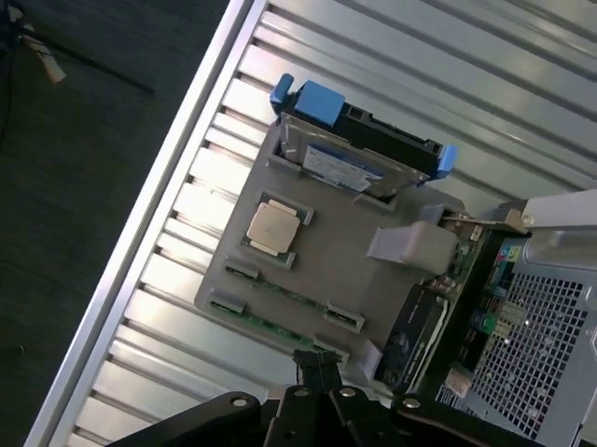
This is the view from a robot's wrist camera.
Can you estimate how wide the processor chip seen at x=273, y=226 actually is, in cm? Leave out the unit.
4.2
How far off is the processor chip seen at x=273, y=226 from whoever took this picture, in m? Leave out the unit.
0.356
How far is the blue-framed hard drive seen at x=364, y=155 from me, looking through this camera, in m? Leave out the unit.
0.233
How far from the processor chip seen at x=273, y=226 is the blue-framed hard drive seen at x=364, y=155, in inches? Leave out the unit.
5.8
